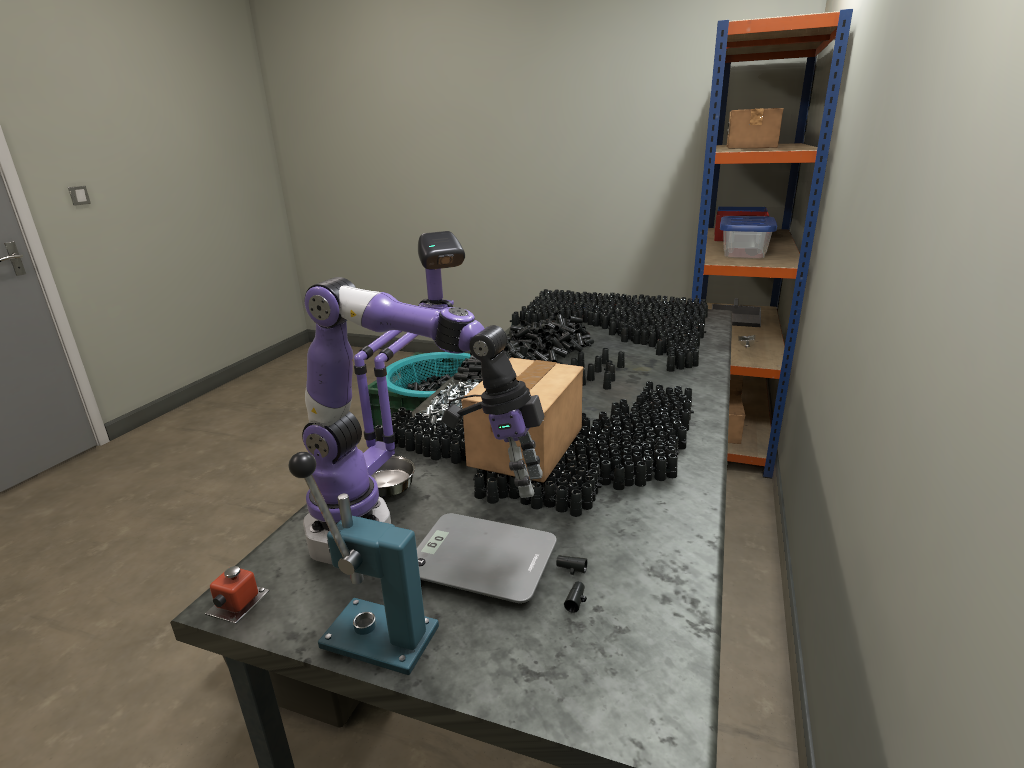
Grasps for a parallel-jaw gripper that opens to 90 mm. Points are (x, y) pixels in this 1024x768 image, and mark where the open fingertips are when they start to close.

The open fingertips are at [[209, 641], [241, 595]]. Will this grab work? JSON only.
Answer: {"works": false, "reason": "finger_hits_object"}

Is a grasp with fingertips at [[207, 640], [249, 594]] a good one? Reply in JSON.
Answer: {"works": false, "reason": "finger_hits_object"}

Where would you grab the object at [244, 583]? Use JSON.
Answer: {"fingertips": [[203, 596], [259, 575]]}

